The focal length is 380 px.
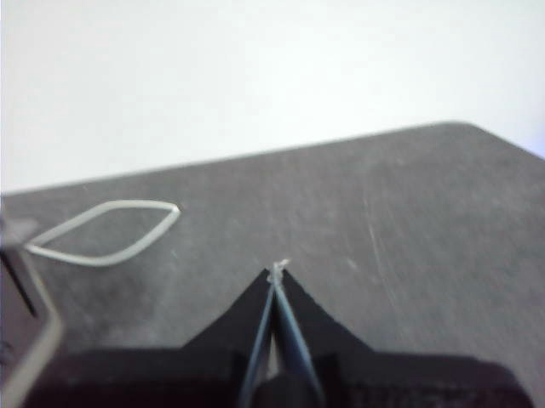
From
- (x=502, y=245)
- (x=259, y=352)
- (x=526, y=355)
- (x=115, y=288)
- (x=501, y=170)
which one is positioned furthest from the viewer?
(x=501, y=170)

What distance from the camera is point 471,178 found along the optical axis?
54.7cm

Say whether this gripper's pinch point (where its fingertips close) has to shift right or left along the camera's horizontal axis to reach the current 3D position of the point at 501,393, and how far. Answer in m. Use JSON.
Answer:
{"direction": "right", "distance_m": 0.031}

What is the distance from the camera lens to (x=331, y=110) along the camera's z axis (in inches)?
29.37

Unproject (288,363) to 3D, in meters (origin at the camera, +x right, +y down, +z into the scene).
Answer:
(0.002, 0.042, 0.099)

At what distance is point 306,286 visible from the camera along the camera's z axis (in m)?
0.387

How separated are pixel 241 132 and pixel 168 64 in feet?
0.584

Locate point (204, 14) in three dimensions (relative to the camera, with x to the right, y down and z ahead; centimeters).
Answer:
(-12.6, -31.8, 65.1)

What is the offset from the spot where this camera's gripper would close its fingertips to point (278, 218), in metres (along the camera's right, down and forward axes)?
(0.000, -0.005, 0.392)

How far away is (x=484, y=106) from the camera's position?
2.473 ft

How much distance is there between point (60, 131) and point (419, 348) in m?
0.726

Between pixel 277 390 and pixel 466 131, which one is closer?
pixel 277 390

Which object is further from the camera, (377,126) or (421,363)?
(377,126)

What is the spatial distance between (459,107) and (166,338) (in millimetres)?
682

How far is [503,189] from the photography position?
505mm

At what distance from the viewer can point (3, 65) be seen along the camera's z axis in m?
0.670

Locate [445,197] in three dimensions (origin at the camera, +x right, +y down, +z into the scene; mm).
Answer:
(221, -7, 511)

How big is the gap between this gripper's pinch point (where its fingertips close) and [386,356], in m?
0.077

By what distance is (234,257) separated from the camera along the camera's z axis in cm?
45.2

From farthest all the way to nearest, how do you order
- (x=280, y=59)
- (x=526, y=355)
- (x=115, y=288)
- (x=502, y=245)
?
(x=280, y=59) → (x=115, y=288) → (x=502, y=245) → (x=526, y=355)

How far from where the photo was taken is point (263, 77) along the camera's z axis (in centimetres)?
70.8

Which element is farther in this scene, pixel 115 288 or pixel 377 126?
pixel 377 126

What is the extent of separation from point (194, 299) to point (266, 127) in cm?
44.1

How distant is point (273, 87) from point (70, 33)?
14.06 inches

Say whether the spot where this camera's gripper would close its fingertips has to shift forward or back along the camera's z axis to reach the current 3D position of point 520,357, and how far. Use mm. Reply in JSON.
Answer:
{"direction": "forward", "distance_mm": 147}

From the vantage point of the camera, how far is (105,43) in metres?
0.664

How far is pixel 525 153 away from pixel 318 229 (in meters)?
0.370
